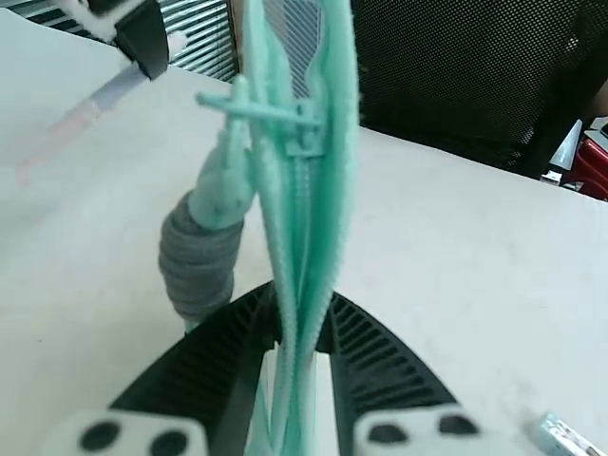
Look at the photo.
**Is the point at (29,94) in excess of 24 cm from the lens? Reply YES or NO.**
YES

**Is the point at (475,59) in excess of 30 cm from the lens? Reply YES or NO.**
YES

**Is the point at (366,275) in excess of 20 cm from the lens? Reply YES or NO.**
YES

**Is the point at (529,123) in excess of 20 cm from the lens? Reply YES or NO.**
YES

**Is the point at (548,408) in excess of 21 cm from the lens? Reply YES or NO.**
YES

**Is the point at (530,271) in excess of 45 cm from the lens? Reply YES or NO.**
NO

